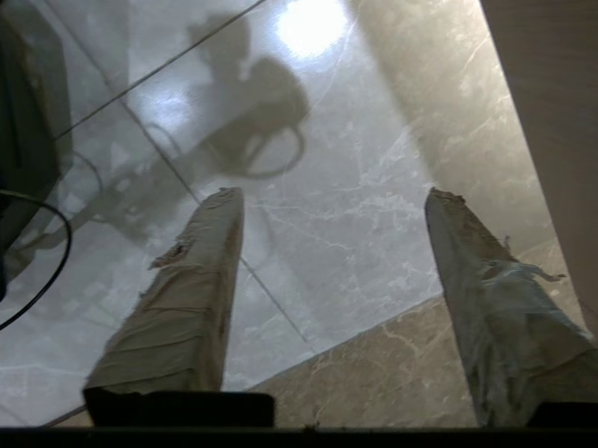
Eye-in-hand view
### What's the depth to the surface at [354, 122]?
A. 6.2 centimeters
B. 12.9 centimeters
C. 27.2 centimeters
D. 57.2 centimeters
D. 57.2 centimeters

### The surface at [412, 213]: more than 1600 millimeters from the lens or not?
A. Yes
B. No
B. No

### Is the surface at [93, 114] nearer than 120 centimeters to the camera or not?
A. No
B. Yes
B. Yes

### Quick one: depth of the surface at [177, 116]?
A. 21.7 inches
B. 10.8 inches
A. 21.7 inches

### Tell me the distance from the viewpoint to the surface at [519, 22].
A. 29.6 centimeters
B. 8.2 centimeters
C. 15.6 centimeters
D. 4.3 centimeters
A. 29.6 centimeters

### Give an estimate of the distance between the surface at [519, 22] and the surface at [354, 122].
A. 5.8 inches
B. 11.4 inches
B. 11.4 inches

